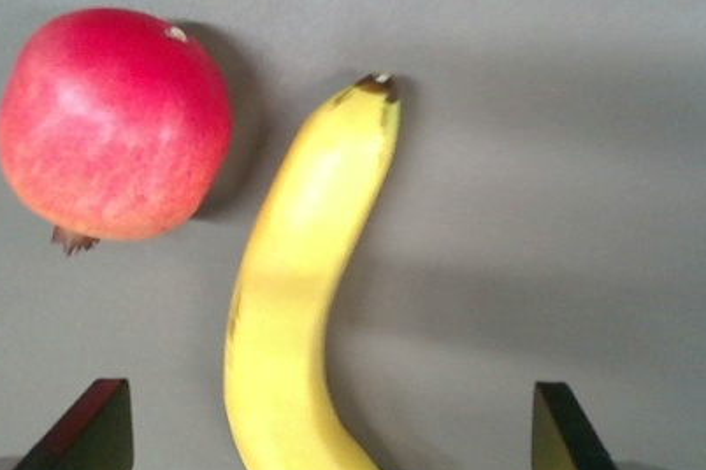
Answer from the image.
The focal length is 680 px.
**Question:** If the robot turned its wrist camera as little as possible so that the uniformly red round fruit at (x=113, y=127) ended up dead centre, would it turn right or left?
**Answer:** Left

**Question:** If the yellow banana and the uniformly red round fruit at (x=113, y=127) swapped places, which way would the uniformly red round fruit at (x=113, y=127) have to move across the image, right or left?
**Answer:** Right

